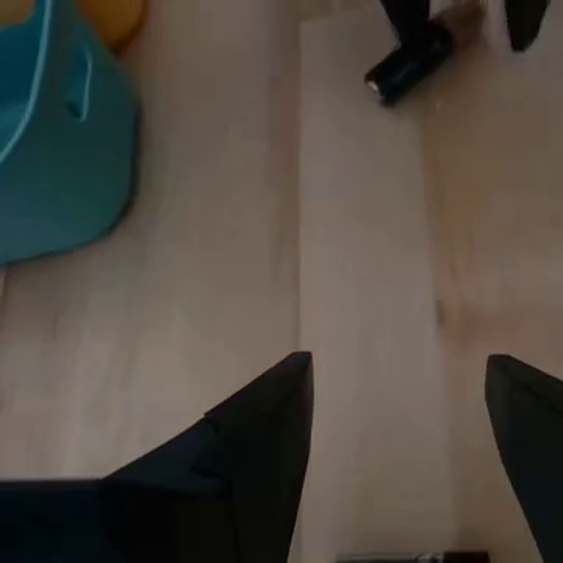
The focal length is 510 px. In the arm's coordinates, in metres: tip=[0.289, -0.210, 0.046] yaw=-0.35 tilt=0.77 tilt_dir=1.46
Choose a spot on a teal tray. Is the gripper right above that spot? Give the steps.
Teal tray: at (33, 188)
Where the gripper would land: (424, 411)
Gap right in the picture: about -0.122 m
Gap up in the picture: about 0.072 m
Picture right, in the arm's axes = (cos(yaw), sin(yaw)) = (cos(-0.35), sin(-0.35)) = (0.939, -0.343)
Picture up, in the arm's axes = (-sin(yaw), cos(yaw)) = (0.343, 0.939)
Move = gap right * picture right + gap up * picture up = -0.122 * (0.939, -0.343) + 0.072 * (0.343, 0.939) = (-0.090, 0.109) m
Goal = tip + move = (0.289, -0.210) + (-0.090, 0.109) = (0.199, -0.101) m
Distance to move = sqrt((-0.090)^2 + 0.109^2) = 0.141 m
Lined up (within 0.02 m)? 0.141 >= 0.02, so no
